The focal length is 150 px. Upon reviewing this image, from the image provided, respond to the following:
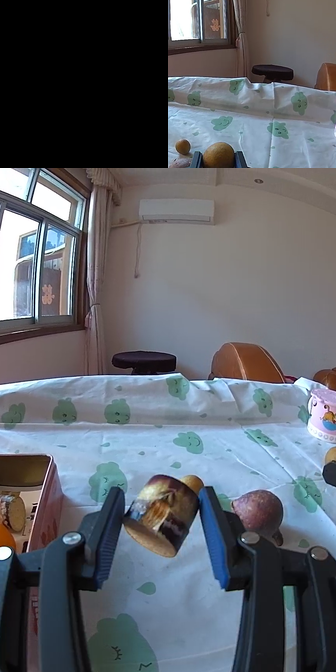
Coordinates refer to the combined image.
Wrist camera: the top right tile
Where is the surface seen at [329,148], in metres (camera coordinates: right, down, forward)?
(0.163, 0.114, 0.259)

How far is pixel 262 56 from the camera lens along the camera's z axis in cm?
260.0

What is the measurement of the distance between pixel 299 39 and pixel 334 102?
6.988 ft

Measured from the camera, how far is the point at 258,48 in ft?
8.53

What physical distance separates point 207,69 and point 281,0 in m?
1.67

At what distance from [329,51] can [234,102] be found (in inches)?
87.69

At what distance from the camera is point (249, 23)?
255.2 centimetres

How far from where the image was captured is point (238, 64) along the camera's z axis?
2.45m

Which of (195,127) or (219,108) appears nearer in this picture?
(195,127)

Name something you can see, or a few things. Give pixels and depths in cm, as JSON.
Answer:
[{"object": "round brownish fruit", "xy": [218, 159], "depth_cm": 9.6}, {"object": "small yellow fruit", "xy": [182, 146], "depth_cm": 21.0}]

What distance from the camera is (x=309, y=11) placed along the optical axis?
2.12 metres

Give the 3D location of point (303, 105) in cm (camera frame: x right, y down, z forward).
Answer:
(13.1, 5.0, 37.3)

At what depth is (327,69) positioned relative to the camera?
4.162ft

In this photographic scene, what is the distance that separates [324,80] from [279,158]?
4.162 ft

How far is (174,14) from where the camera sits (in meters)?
1.45

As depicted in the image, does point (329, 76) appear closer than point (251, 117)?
No

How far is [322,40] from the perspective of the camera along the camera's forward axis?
7.019 feet
